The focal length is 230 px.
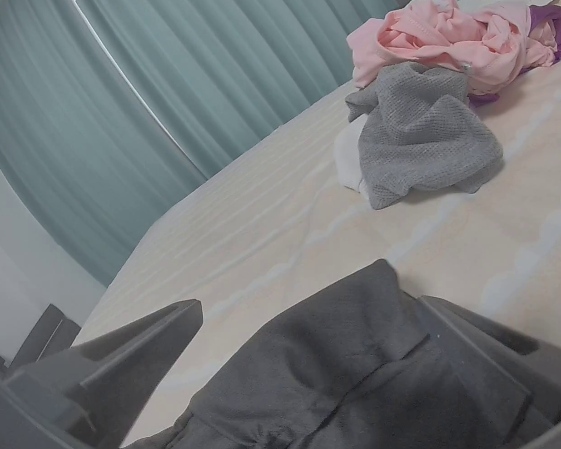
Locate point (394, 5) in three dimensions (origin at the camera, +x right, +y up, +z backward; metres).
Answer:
(0.678, 1.306, -0.934)

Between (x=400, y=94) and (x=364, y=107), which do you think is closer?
(x=400, y=94)

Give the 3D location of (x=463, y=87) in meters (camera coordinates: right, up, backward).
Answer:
(0.168, 0.121, -0.153)

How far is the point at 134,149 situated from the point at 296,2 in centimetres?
131.8

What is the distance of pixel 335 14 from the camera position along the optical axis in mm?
968

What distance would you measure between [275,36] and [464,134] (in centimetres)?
129.6

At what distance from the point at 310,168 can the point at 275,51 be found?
1.081m

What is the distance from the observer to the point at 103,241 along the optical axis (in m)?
1.732

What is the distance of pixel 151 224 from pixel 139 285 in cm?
124.1

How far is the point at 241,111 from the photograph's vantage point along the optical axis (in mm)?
1244

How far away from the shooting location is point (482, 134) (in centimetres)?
13.4

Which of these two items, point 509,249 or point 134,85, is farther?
point 134,85

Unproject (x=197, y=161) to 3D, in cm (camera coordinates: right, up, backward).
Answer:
(-52.0, 37.7, -139.5)

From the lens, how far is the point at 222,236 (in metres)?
0.424

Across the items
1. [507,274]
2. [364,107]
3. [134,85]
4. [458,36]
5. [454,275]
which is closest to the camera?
[507,274]

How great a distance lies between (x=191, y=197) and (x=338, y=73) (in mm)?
1047

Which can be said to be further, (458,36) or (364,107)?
(364,107)

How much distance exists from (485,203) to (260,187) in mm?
415

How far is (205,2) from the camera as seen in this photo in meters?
0.903

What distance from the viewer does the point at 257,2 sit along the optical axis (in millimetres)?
918

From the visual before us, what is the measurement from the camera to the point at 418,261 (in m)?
0.148

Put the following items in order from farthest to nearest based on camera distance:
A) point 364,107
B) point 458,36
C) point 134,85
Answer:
1. point 134,85
2. point 364,107
3. point 458,36

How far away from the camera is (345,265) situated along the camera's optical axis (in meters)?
0.193
